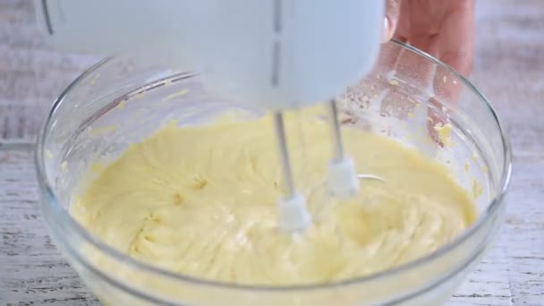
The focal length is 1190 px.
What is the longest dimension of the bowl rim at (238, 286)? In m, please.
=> 0.225m
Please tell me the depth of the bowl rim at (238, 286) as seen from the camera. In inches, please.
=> 21.4in
